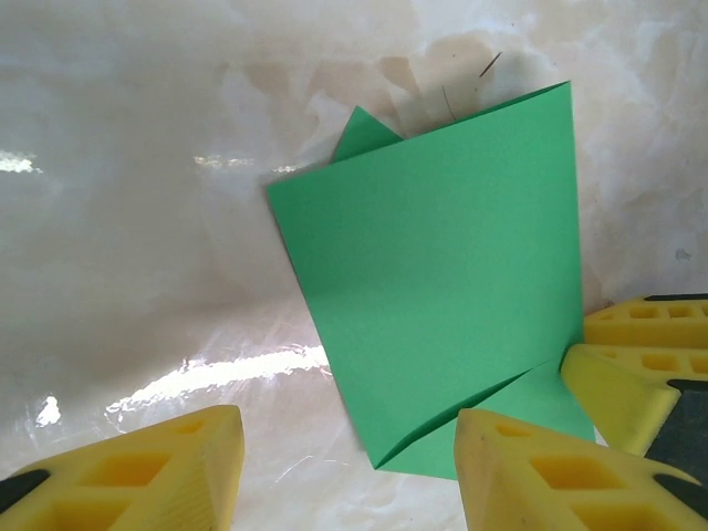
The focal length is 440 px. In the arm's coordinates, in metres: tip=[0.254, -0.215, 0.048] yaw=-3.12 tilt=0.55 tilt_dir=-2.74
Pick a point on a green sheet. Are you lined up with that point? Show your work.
Green sheet: at (434, 248)
Spot straight below the gripper: (289, 361)
Error right in the image ≈ 0.045 m
Error up in the image ≈ 0.029 m
Image right, in the arm's axes = (cos(yaw), sin(yaw)) = (cos(-3.12), sin(-3.12)) = (-1.000, -0.022)
Image up, in the arm's axes = (-sin(yaw), cos(yaw)) = (0.022, -1.000)
Move = error right × image right + error up × image up = 0.045 × (-1.000, -0.022) + 0.029 × (0.022, -1.000) = (-0.044, -0.030) m
Goal = tip + move = (0.254, -0.215) + (-0.044, -0.030) = (0.210, -0.245) m
Length of the move = √((-0.044)² + (-0.030)²) = 0.053 m
Lined up (within 0.02 m)? 0.053 ≥ 0.02, so no
